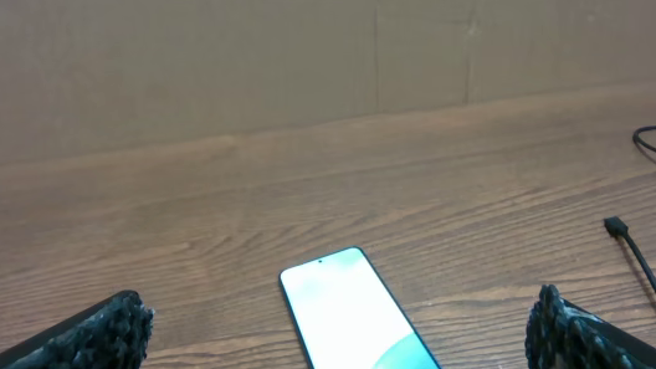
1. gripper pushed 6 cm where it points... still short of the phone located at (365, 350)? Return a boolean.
true
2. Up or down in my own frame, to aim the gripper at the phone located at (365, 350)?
down
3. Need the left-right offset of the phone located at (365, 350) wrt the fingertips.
right by 0.015 m
